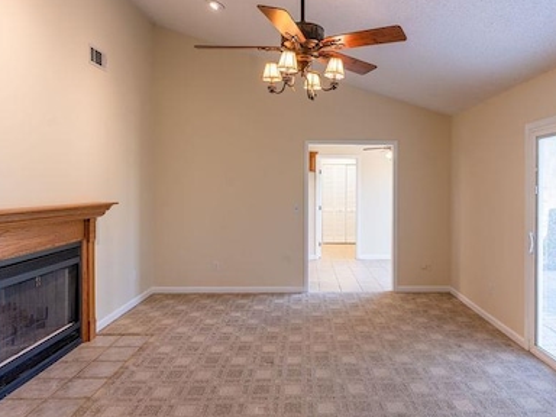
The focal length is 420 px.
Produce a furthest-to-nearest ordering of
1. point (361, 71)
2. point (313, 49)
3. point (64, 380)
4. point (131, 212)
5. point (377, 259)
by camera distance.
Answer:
point (377, 259) → point (131, 212) → point (64, 380) → point (361, 71) → point (313, 49)

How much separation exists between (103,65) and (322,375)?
3.72 m

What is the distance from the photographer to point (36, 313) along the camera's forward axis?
367 centimetres

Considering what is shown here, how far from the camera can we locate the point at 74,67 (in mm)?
4013

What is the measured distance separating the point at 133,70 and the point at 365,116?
3.02 metres

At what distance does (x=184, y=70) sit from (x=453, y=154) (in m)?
3.85

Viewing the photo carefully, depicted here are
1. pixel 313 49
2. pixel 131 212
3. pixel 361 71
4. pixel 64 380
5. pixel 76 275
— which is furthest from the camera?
pixel 131 212

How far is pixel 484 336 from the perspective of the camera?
403 cm

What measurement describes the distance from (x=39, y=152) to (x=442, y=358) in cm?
374

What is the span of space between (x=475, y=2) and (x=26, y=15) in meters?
3.29

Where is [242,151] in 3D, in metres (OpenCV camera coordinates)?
(-0.46, -0.80, 5.80)

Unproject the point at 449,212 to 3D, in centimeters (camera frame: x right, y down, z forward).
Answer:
(242, 5, 568)

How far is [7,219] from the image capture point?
9.89 ft

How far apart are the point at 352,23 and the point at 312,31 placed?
1321 mm

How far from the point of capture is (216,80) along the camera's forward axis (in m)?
5.76

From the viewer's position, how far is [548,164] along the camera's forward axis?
3401 millimetres

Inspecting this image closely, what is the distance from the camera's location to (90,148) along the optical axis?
4.32 m

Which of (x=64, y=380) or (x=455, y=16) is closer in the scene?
(x=455, y=16)

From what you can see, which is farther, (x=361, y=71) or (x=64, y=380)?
(x=64, y=380)

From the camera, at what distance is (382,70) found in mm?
4530

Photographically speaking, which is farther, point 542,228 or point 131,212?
point 131,212

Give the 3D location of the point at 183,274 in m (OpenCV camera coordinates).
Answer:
(-1.26, 0.88, 5.95)

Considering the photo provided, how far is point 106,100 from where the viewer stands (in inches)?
181
